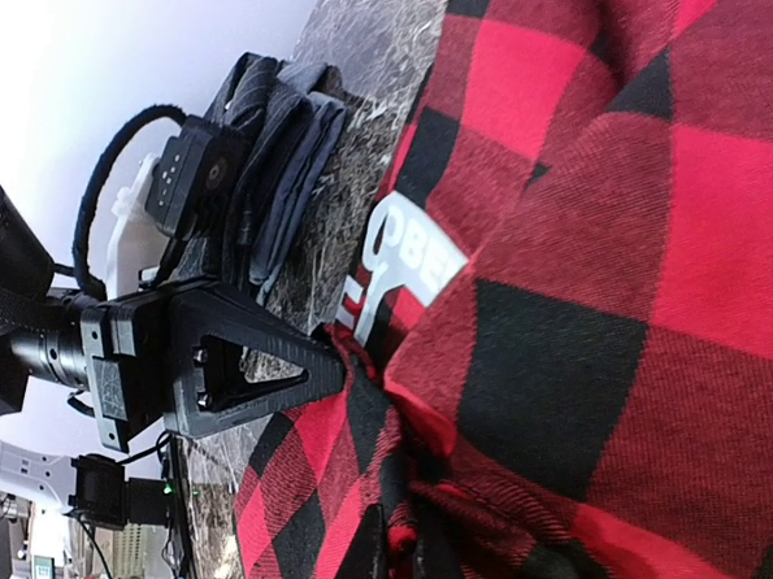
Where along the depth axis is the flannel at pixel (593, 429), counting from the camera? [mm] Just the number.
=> 81
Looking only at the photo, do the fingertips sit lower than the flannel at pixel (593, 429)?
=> yes
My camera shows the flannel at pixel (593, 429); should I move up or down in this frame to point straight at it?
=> up
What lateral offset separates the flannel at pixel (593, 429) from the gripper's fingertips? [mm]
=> right: 39
